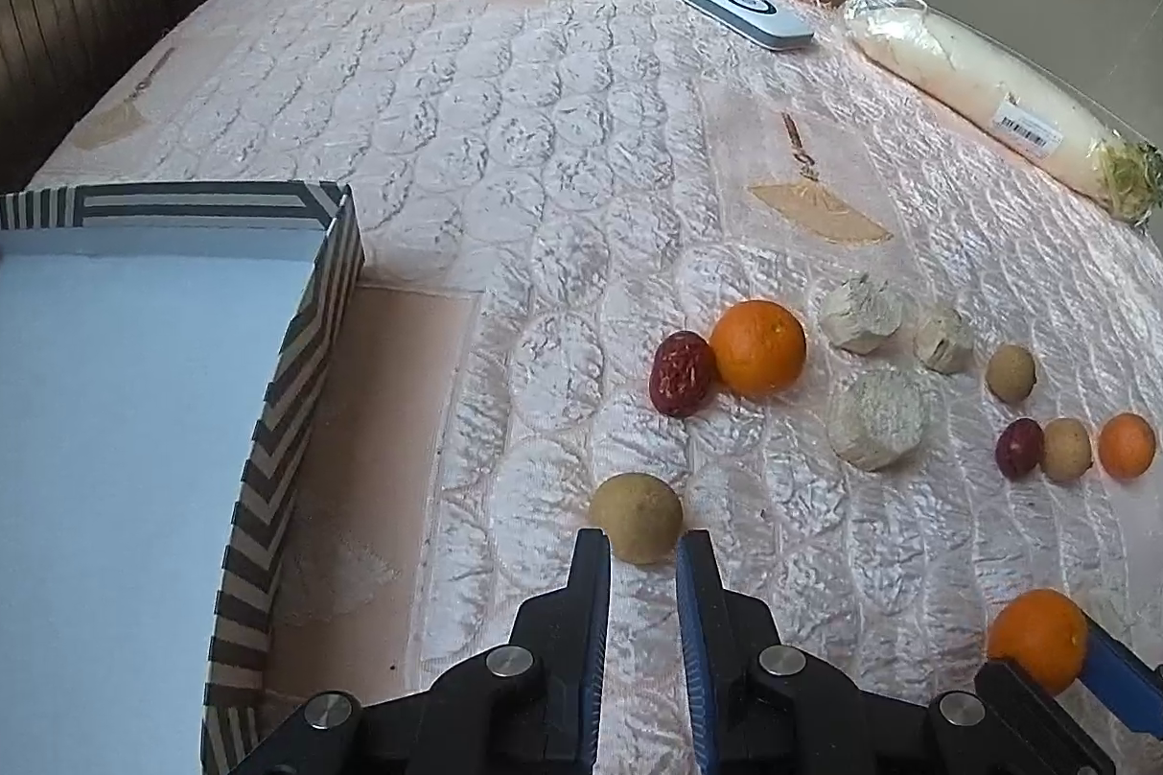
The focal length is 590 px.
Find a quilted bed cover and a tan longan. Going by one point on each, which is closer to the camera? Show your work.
Quilted bed cover: pixel (502, 166), depth ≈ 22.9 cm
Tan longan: pixel (635, 517), depth ≈ 15.5 cm
Comparison: 15.5 < 22.9
Answer: tan longan
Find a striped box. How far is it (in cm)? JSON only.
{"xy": [299, 350], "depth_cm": 13.6}
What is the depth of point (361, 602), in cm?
13.9
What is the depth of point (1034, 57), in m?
0.617
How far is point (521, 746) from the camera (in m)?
0.067
